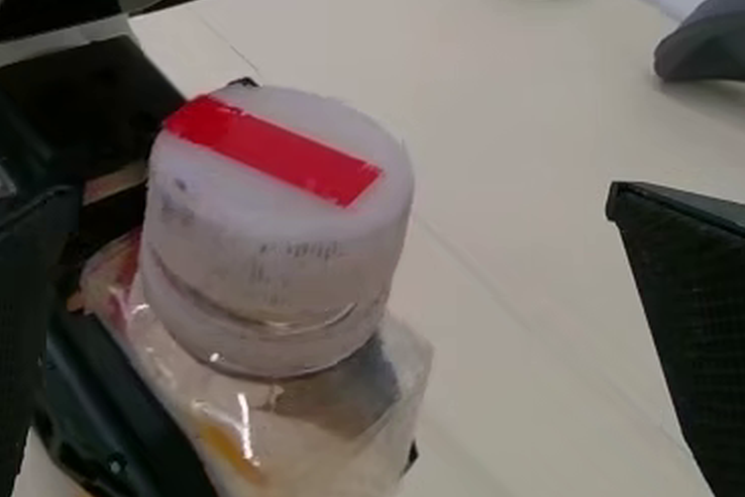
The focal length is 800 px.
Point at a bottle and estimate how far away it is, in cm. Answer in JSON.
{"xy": [247, 297], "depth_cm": 10.7}
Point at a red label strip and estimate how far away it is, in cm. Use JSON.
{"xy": [206, 124], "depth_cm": 11.9}
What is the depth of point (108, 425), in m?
0.120
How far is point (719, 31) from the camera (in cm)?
50.4
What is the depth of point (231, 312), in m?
0.110
